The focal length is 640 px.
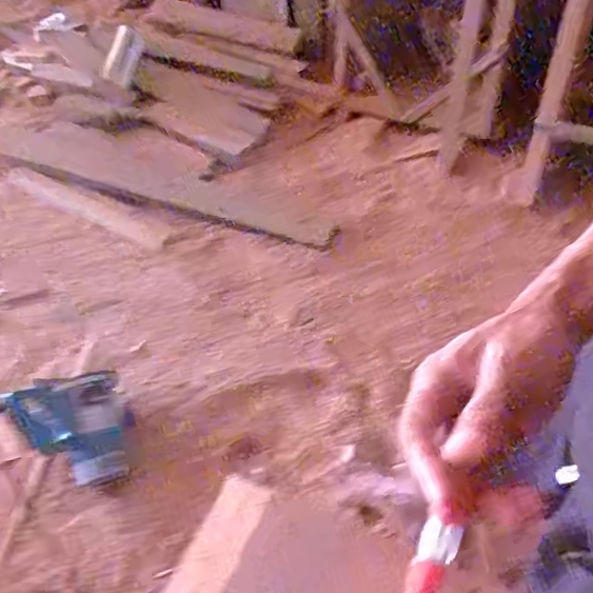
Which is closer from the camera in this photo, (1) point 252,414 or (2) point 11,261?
(1) point 252,414

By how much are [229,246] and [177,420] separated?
64.5 centimetres

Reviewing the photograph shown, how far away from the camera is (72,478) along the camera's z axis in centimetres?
139.4

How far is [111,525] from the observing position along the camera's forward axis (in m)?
1.36

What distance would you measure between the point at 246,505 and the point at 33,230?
76.08 inches

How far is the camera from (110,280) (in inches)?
78.20

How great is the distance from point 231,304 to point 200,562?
1317mm

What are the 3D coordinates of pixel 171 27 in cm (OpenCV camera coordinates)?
(-10.2, -21.9, 51.8)

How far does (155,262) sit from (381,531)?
5.197 ft

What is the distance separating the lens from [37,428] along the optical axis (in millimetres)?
1337

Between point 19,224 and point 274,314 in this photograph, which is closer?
point 274,314

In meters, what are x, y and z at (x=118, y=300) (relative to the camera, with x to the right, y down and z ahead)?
(-0.531, 0.011, 1.946)

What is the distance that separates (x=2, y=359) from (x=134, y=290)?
404 mm

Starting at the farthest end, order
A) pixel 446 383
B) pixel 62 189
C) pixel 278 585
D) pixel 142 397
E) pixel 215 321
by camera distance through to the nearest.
pixel 62 189 > pixel 215 321 > pixel 142 397 > pixel 278 585 > pixel 446 383

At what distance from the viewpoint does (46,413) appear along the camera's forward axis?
1.36m

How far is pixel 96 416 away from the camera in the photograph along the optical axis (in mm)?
1421

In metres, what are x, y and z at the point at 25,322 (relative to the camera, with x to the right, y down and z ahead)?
(-0.768, 0.073, 1.869)

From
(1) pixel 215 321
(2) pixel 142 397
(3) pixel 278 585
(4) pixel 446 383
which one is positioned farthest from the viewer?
(1) pixel 215 321

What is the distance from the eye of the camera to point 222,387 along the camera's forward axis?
1645mm

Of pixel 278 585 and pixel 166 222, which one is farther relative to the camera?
pixel 166 222

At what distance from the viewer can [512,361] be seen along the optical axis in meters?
0.32

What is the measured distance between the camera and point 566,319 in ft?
1.08

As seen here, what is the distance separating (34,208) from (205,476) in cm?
118.1
